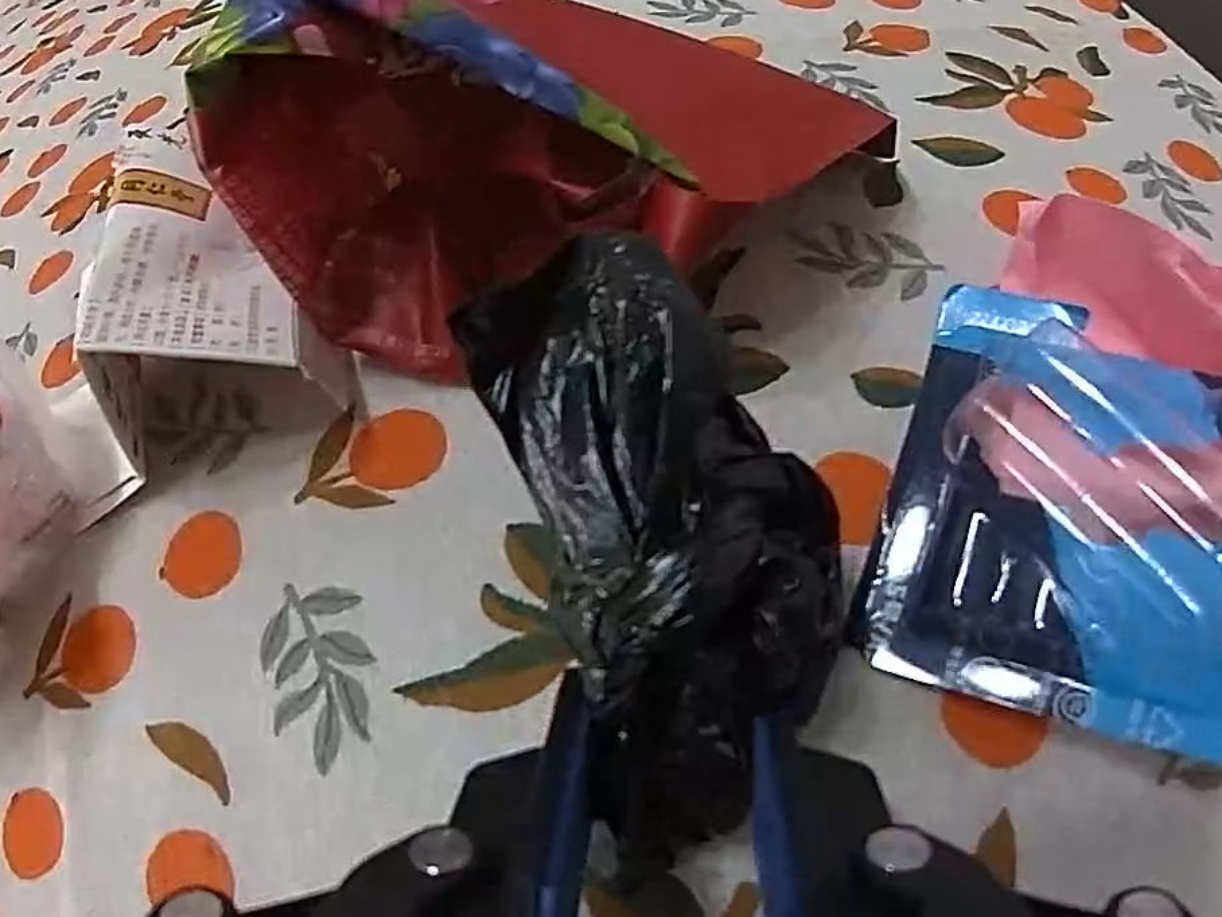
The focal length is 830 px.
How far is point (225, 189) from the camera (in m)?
0.13
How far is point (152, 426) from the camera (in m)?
0.17
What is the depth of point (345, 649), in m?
0.14
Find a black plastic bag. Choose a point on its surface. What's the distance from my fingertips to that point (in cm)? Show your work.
Where the fingertips would meet: at (669, 706), depth: about 13.1 cm
Black plastic bag: at (700, 597), depth: about 9.9 cm
Ahead = object depth - fingertip depth = 9.9 - 13.1 = -3.2 cm
Right of the fingertips: about 0.4 cm
Down from the fingertips: about -2.2 cm
Distance = sqrt(ahead^2 + right^2 + down^2) = sqrt((-3.2)^2 + 0.4^2 + (-2.2)^2) = 3.9 cm
